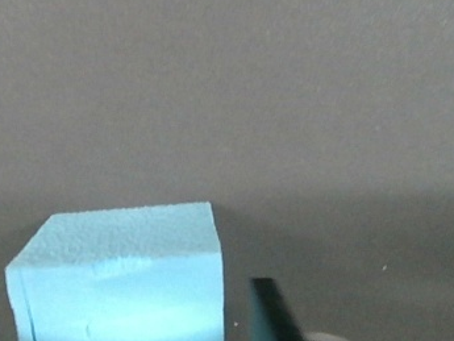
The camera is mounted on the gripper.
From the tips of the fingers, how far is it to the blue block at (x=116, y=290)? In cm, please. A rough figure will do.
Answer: 3 centimeters
